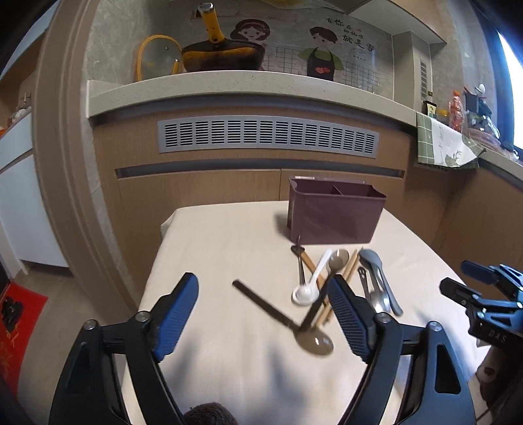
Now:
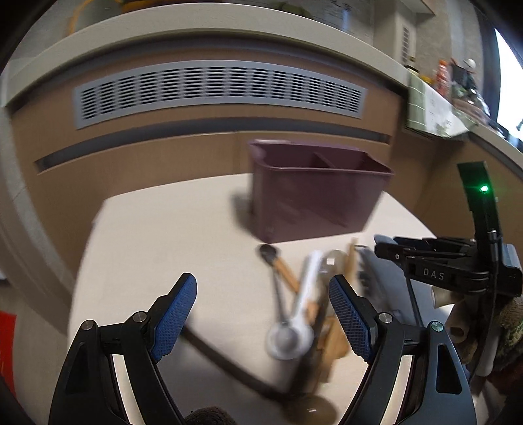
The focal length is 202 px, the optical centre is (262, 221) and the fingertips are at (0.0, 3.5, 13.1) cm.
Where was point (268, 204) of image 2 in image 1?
[299, 217]
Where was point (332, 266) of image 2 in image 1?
[337, 257]
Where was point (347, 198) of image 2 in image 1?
[354, 218]
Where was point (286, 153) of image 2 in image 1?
[313, 184]
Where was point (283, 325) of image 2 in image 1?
[302, 287]
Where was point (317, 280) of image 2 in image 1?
[326, 264]
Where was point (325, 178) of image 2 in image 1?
[334, 200]
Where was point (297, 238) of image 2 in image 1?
[318, 243]
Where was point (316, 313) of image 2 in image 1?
[323, 284]
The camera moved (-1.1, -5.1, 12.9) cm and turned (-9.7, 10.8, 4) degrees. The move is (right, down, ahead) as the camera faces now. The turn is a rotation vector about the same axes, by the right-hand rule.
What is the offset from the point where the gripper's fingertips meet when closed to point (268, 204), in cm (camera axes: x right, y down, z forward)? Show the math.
In image 1: (299, 217)
Lens distortion: small
Without the rotation = (299, 217) rotated by (9.7, -10.8, -4) degrees = (259, 181)
Disparity in y = 181 - 204 = -23 px
Pixels from centre = 181 - 221 = -40 px
Depth = (focal length · move down - pixels from centre · move ahead) / disparity = (202 · (-5.1) - (-40) · 12.9) / (-23) = (-1030.2 - (-516)) / (-23) = -514.2 / (-23) = 22.4 cm
Right of the camera = (x - centre x) · depth / focal length = (268 - 262) · 22.4 / 202 = 0.7 cm
Down from the camera = (y - centre y) · depth / focal length = (204 - 221) · 22.4 / 202 = -1.9 cm
Offset = (right, down, depth) - fingertips = (0.7, -1.9, 22.4) - (0.0, 3.5, 13.1) = (0.7, -5.4, 9.3) cm
Between the fingers? no
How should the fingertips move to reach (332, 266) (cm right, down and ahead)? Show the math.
In image 1: (337, 257)
Lens distortion: small
Without the rotation = (337, 257) rotated by (9.7, -10.8, -4) degrees = (296, 218)
Disparity in y = 218 - 266 = -48 px
Pixels from centre = 218 - 221 = -3 px
Depth = (focal length · move down - pixels from centre · move ahead) / disparity = (202 · (-5.1) - (-3) · 12.9) / (-48) = (-1030.2 - (-38.7)) / (-48) = -991.5 / (-48) = 20.7 cm
Right of the camera ≈ 7.6 cm
Down from the camera ≈ 4.9 cm
Offset = (right, down, depth) - fingertips = (7.6, 4.9, 20.7) - (0.0, 3.5, 13.1) = (7.6, 1.4, 7.6) cm
Between the fingers? no
